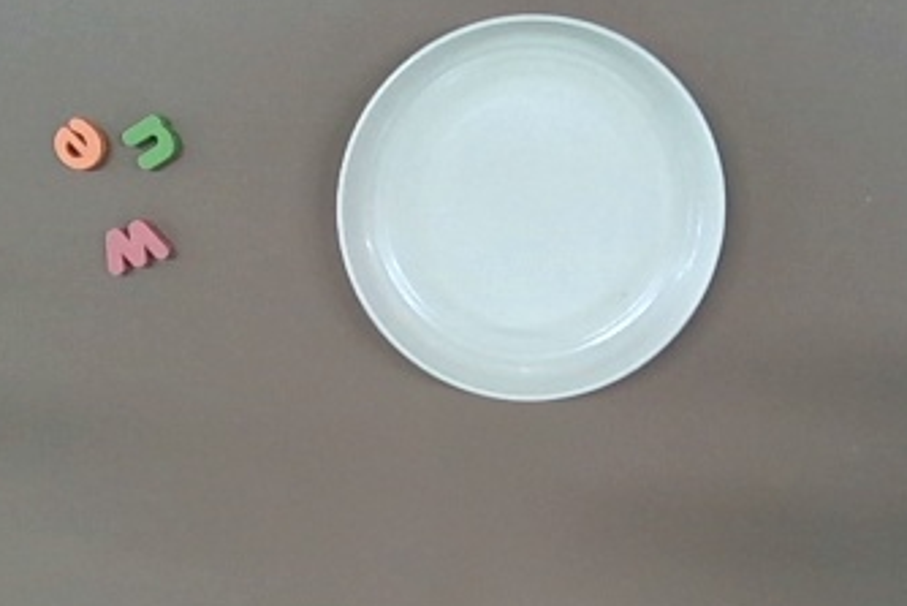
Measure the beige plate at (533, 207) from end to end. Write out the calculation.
Real span ≈ 19.9 cm
Edges: (338, 207), (726, 207)
Span in pixels = 726 - 338 = 388 px
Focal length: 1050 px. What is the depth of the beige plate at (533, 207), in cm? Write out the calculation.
Distance = focal length * real span / span in pixels = 1050 * 19.9 / 388 = 53.9 cm
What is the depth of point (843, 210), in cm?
55.2
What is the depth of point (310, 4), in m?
0.539
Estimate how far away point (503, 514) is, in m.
0.614
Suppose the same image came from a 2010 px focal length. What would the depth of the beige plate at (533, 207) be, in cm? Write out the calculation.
Distance = focal length * real span / span in pixels = 2010 * 19.9 / 388 = 103.1 cm
